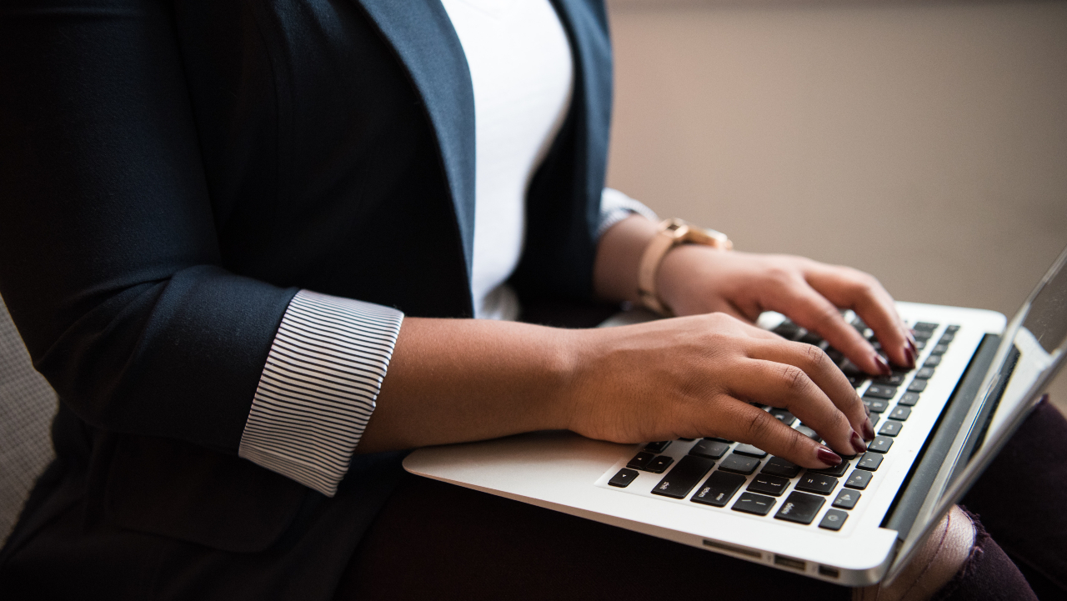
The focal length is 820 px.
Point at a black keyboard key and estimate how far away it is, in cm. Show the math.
Location: (683, 476)
Endpoints: (652, 493), (709, 459)
Size in pixels = √((709 − 652)² + (493 − 459)²) = 66 px
Real size ≈ 3.3 cm
Distance from the camera = focal length × real size / size in pixels = 820 × 3.3 / 66 = 41.0 cm
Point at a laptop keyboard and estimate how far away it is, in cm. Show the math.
Location: (781, 475)
Endpoints: (612, 485), (957, 328)
Size in pixels = √((957 − 612)² + (485 − 328)²) = 379 px
Real size ≈ 18.7 cm
Distance from the camera = focal length × real size / size in pixels = 820 × 18.7 / 379 = 40.5 cm
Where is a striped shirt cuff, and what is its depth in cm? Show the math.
Location: (319, 387)
Endpoints: (285, 474), (353, 301)
Size in pixels = √((353 − 285)² + (474 − 301)²) = 186 px
Real size ≈ 9.9 cm
Distance from the camera = focal length × real size / size in pixels = 820 × 9.9 / 186 = 43.6 cm
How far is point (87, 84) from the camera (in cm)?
40.0
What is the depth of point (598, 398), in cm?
44.4
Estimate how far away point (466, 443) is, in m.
0.47
